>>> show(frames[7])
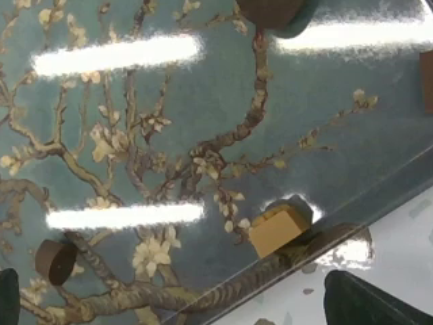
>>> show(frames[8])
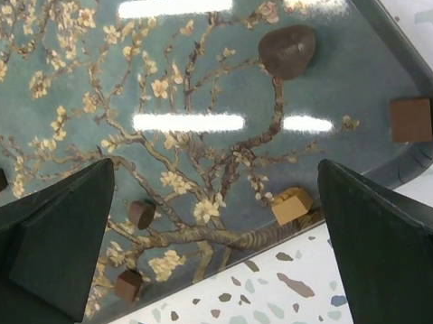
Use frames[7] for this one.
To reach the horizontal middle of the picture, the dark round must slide right.
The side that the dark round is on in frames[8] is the right.
